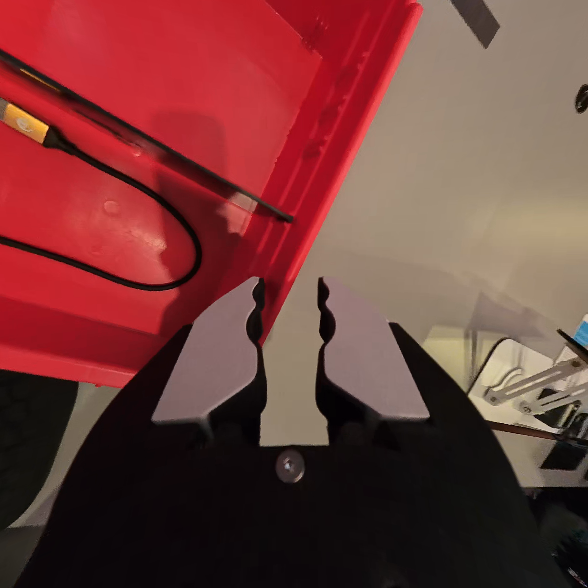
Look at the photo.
distance from camera to the spot at (369, 193)?
a) 15.0 cm
b) 24.4 cm
c) 39.8 cm
=> b) 24.4 cm
I want the one farther from the camera, the spot at (579, 77) or the spot at (298, 322).
a) the spot at (298, 322)
b) the spot at (579, 77)
=> b) the spot at (579, 77)
From this vantage point, how far off is the spot at (158, 153)?
a) 40.1 cm
b) 8.1 cm
c) 23.5 cm
d) 13.8 cm
=> d) 13.8 cm
Please report the distance between the lens and the spot at (117, 15).
a) 26.7 cm
b) 14.9 cm
=> b) 14.9 cm
Which is farther away in this picture, the spot at (382, 6) or the spot at (371, 338)?
a) the spot at (371, 338)
b) the spot at (382, 6)
=> b) the spot at (382, 6)
The spot at (382, 6) to the spot at (579, 77), how far?
a) 372.3 cm
b) 80.7 cm
c) 37.6 cm
d) 173.4 cm
=> c) 37.6 cm
need distance the spot at (371, 338) to the spot at (369, 193)
a) 20.0 cm
b) 10.9 cm
=> a) 20.0 cm
